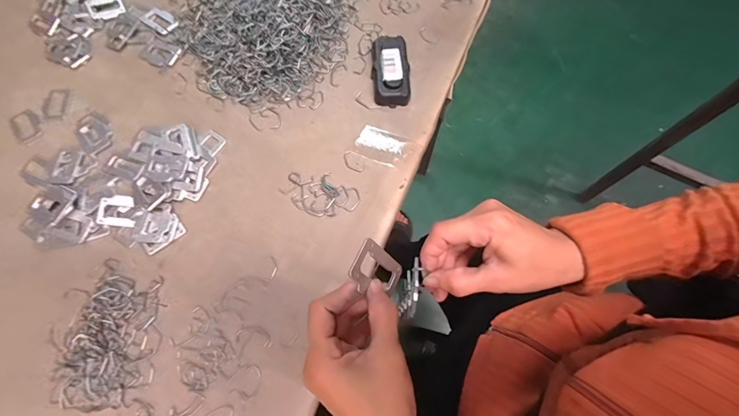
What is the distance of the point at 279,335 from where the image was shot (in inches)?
15.50

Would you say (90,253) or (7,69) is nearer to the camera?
(90,253)

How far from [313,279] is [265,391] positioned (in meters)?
0.127

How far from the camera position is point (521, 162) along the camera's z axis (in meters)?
1.381

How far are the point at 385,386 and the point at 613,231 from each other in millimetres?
201

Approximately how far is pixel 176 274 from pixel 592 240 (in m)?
0.432

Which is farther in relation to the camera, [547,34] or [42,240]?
[547,34]

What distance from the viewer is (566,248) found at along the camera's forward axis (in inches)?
10.34

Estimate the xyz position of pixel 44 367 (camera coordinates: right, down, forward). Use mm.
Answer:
(-357, 175, 387)

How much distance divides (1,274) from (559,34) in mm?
1944

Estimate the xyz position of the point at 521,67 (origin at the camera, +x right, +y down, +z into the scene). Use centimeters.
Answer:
(66.9, -62.0, 155.5)

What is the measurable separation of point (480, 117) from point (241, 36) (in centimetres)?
111.5

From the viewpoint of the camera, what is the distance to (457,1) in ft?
1.818

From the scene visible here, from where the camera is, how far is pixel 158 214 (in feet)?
1.441

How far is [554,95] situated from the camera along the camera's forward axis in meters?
1.577

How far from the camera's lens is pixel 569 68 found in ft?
5.224

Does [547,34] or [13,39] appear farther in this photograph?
[547,34]

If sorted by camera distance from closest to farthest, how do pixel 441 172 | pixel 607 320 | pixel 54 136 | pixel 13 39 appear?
pixel 607 320, pixel 54 136, pixel 13 39, pixel 441 172

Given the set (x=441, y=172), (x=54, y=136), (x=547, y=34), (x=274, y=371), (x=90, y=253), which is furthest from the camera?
(x=547, y=34)

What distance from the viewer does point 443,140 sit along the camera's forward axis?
53.31 inches

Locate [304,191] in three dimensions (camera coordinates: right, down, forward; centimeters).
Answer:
(-8.3, -2.1, 45.2)

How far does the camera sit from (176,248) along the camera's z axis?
0.433m

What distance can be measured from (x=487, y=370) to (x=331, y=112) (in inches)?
14.52
